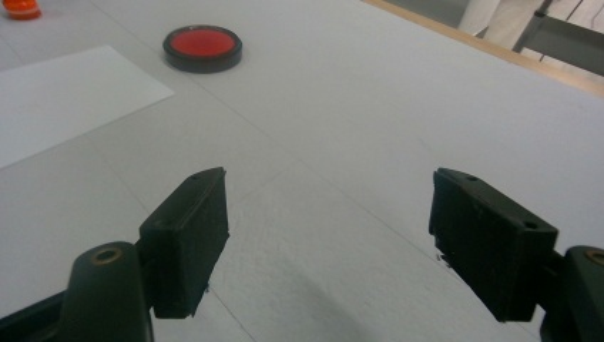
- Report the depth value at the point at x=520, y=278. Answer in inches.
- 2.7 in.
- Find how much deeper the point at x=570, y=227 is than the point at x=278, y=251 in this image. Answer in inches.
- 1.2 in.
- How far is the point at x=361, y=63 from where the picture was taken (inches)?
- 12.1 in.
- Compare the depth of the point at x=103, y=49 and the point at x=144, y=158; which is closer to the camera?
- The point at x=144, y=158.
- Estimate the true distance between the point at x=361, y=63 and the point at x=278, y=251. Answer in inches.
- 8.7 in.
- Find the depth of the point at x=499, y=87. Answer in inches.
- 11.9 in.
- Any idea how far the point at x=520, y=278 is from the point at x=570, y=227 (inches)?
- 6.6 in.
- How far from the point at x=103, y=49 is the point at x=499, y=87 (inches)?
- 14.7 in.
